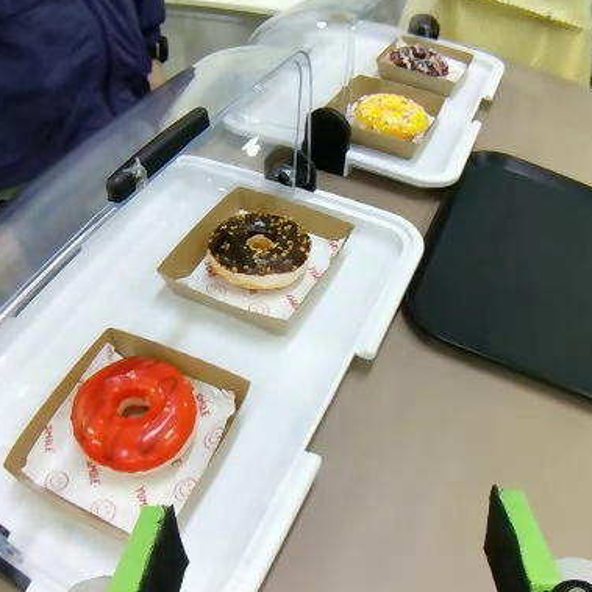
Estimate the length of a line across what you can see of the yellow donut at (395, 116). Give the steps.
True size ≈ 9.4 cm
Edge pixels: (356, 105), (428, 123)
Size in pixels = √((428 - 356)² + (123 - 105)²) = 74 px
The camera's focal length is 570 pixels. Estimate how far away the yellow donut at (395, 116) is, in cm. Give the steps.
Depth = focal length × true size / size in pixels = 570 × 9.4 / 74 = 72.4 cm
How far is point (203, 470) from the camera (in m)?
0.39
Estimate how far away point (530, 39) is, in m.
1.12
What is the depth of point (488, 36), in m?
1.16
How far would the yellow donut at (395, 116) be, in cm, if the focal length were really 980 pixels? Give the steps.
Depth = focal length × true size / size in pixels = 980 × 9.4 / 74 = 124.5 cm
